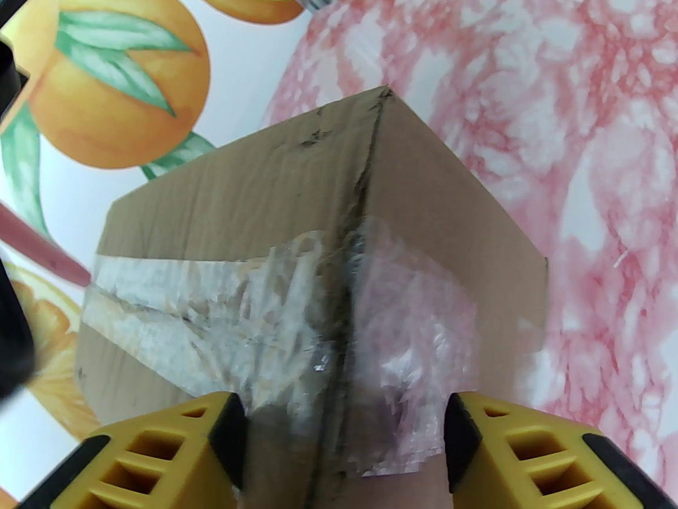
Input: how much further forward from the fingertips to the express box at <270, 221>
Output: Counting only the direction the gripper points, the express box at <270, 221> is ahead of the jaw tips by 3.3 centimeters.
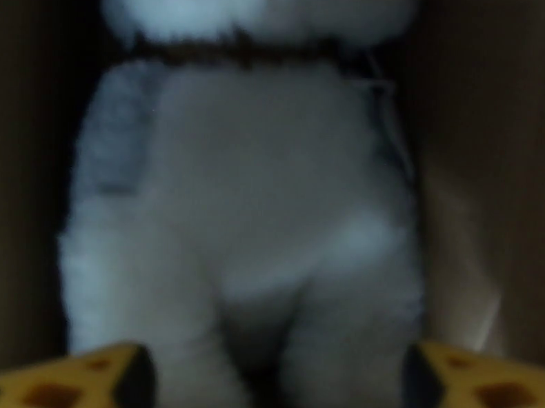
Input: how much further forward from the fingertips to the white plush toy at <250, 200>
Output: Counting only the direction the gripper points, the white plush toy at <250, 200> is ahead of the jaw tips by 4.5 centimeters.
